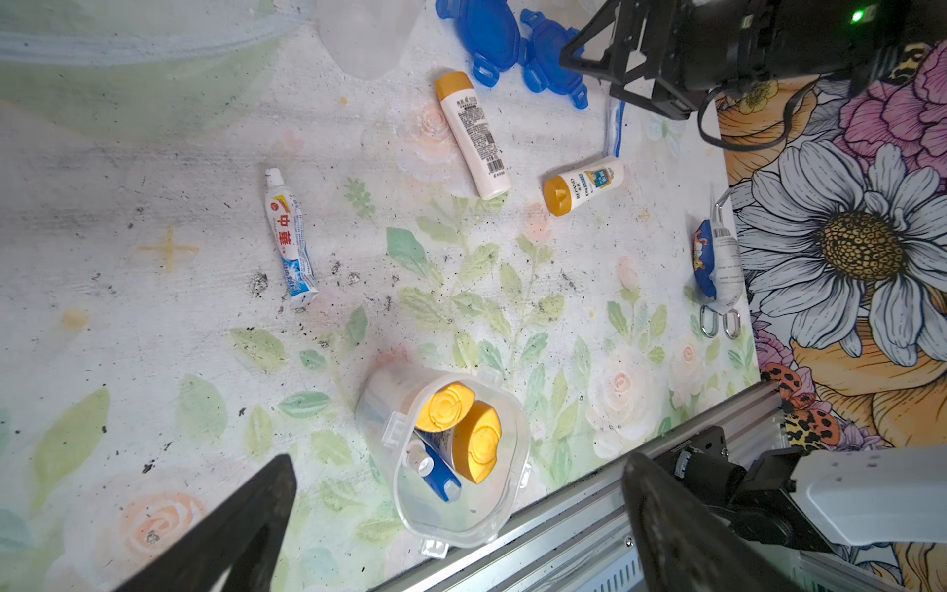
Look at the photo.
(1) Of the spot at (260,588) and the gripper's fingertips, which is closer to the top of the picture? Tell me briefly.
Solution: The gripper's fingertips are nearer the top of the picture than the spot at (260,588).
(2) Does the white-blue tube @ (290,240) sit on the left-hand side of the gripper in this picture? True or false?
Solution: True.
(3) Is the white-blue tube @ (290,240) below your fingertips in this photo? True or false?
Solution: False.
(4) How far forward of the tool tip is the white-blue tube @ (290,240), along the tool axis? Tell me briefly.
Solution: The approach depth from the fingertips to the white-blue tube @ (290,240) is about 17.7 cm.
